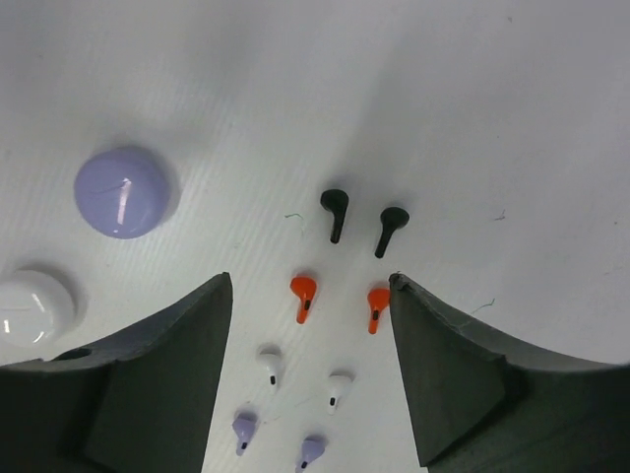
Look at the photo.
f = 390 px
Where should a robot be, right or left of the pale purple round charging case at (x=121, y=186), to push it away from the side edge of the picture it's nearest?
Answer:
left
When adding a border on one side to centre the pale purple round charging case at (x=121, y=186), which side is left without a border, right or left?
Answer:
right
